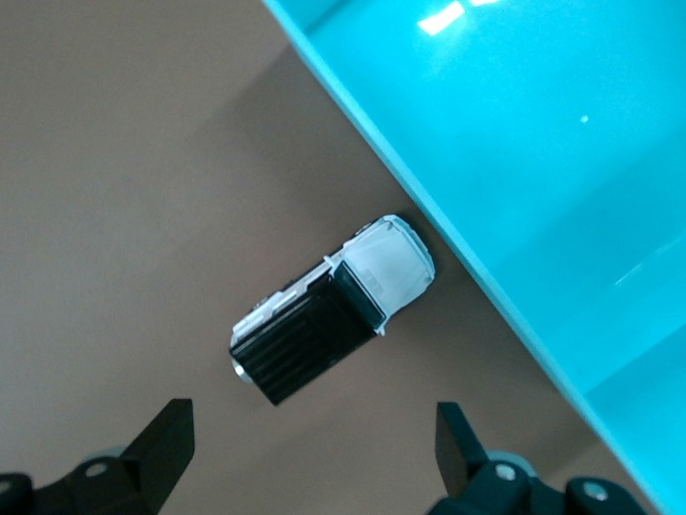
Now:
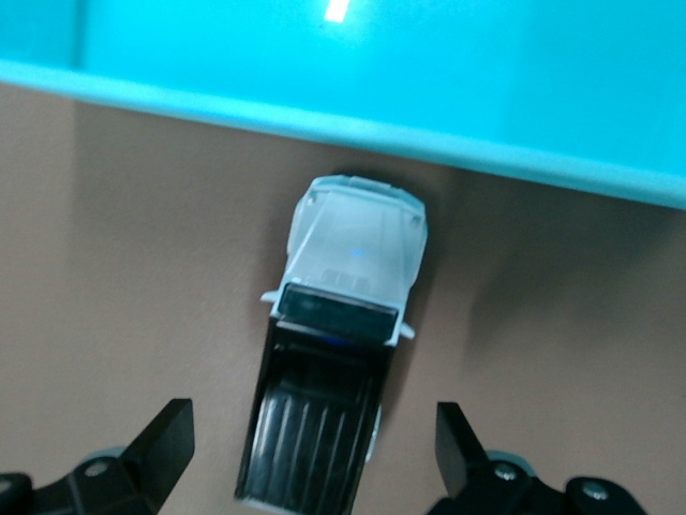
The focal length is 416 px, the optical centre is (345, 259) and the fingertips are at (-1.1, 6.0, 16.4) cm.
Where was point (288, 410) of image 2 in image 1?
[299, 326]
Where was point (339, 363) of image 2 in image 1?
[343, 322]
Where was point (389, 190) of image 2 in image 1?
[426, 253]
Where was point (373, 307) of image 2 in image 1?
[376, 306]
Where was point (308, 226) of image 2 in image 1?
[374, 240]
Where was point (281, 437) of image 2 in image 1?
[282, 338]
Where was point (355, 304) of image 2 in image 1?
[368, 297]
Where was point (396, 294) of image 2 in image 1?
[390, 308]
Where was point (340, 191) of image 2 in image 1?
[405, 235]
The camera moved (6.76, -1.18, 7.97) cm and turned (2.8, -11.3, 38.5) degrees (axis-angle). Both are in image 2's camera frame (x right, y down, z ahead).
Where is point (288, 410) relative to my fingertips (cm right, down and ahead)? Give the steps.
Same point in image 1: (299, 326)
Lens distortion: small
With the camera's turn undone = (299, 326) rotated by (-2.8, 11.3, -38.5) degrees = (435, 334)
Disparity in x = 435 - 288 = 147 px
Pixels from centre = 435 - 345 = 90 px
Depth = (focal length * move right - pixels from centre * move ahead) / disparity = (416 * 6.76 - 90 * 7.97) / 147 = (2812.16 - 717.3) / 147 = 2094.86 / 147 = 14.3 cm
Right of the camera = (x - centre x) * depth / focal length = (288 - 345) * 14.3 / 416 = -2.0 cm
Down from the camera = (y - centre y) * depth / focal length = (410 - 259) * 14.3 / 416 = 5.2 cm
From the fingertips = (right, down, depth) - fingertips = (-2.0, 5.2, 14.3) - (-1.1, 6.0, 16.4) = (-0.9, -0.8, -2.1) cm
Between the fingers? maybe
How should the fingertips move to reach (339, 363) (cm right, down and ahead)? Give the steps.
Same point in image 1: (343, 322)
Lens distortion: small
With the camera's turn undone = (343, 322) rotated by (-2.8, 11.3, -38.5) degrees = (469, 303)
Disparity in x = 469 - 339 = 130 px
Pixels from centre = 469 - 345 = 124 px
Depth = (focal length * move right - pixels from centre * move ahead) / disparity = (416 * 6.76 - 124 * 7.97) / 130 = (2812.16 - 988.28) / 130 = 1823.88 / 130 = 14.0 cm
Right of the camera = (x - centre x) * depth / focal length = (339 - 345) * 14.0 / 416 = -0.2 cm
Down from the camera = (y - centre y) * depth / focal length = (363 - 259) * 14.0 / 416 = 3.5 cm
From the fingertips = (right, down, depth) - fingertips = (-0.2, 3.5, 14.0) - (-1.1, 6.0, 16.4) = (0.9, -2.5, -2.4) cm
Between the fingers? no
